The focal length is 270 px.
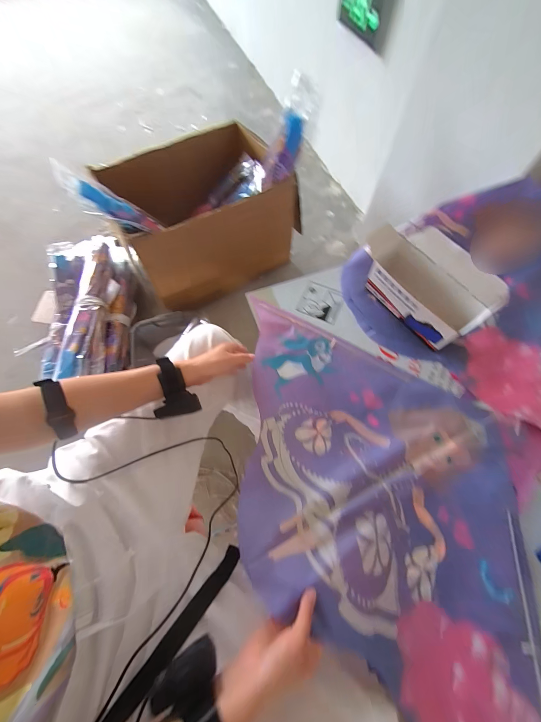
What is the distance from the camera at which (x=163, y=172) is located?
1.044 m

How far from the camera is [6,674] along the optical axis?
183 mm

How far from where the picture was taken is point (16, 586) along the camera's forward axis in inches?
8.18

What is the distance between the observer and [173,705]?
0.273 meters

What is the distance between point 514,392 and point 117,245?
1.350 m

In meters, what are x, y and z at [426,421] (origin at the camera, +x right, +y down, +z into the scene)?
(0.296, 0.115, 0.506)

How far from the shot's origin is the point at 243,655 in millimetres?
313

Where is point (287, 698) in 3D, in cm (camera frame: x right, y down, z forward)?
(2.3, 44.1, 34.8)

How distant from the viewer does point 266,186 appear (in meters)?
0.921

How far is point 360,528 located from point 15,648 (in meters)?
0.405

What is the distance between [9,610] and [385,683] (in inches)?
18.76

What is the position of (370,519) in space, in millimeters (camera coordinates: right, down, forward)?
(163, 258, 432)

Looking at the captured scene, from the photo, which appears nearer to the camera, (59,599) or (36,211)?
(59,599)

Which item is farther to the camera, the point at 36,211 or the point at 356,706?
the point at 36,211

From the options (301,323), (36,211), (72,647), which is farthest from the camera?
(36,211)

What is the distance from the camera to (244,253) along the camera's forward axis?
99.1 centimetres

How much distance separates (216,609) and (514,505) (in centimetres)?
50.7

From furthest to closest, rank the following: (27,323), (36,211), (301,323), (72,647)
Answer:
(36,211) > (27,323) > (301,323) > (72,647)

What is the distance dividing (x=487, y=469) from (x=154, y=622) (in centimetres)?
56.4

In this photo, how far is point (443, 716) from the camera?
35.9 cm

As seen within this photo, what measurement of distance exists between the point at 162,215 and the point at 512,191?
1177mm

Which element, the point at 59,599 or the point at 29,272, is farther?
the point at 29,272

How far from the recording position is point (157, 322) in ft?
3.082
